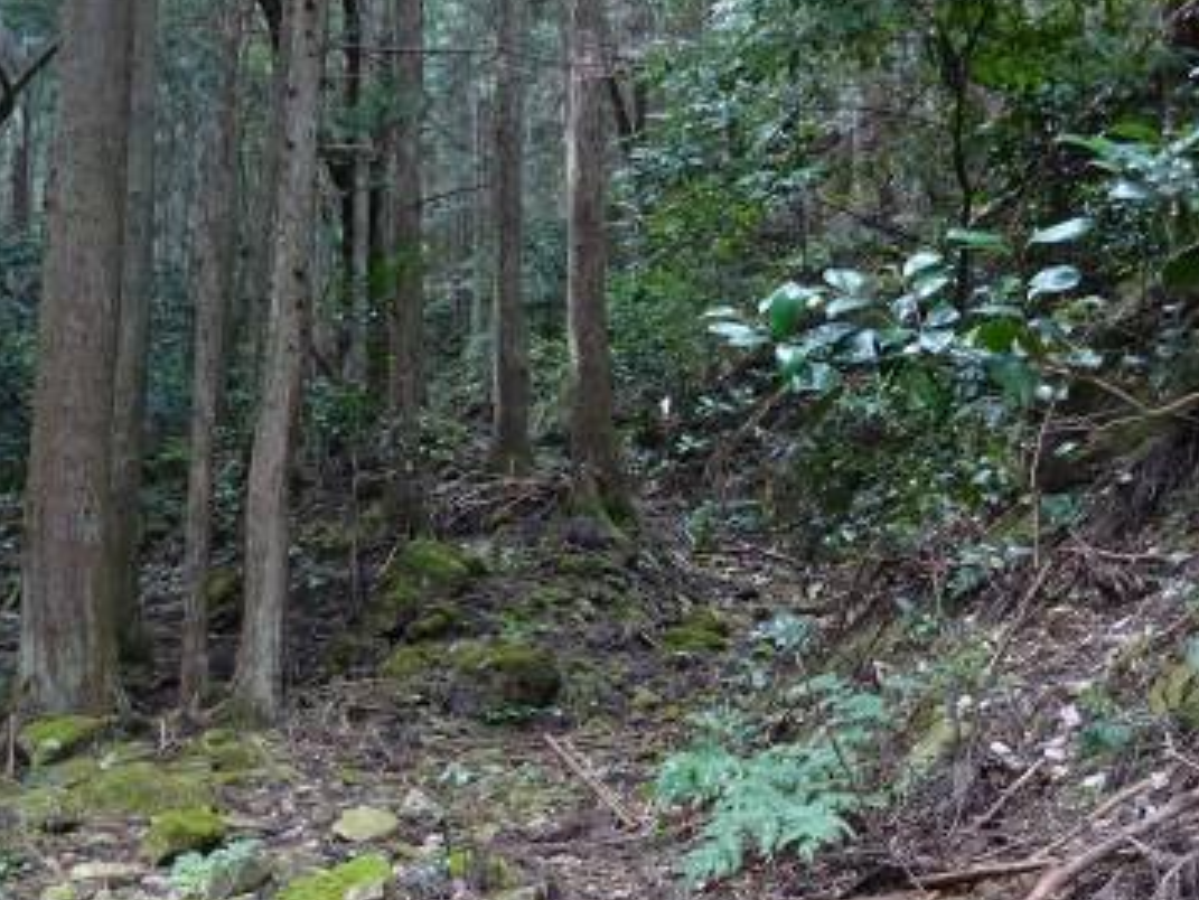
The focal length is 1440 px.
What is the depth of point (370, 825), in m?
6.496
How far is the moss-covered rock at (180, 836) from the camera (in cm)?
640.6
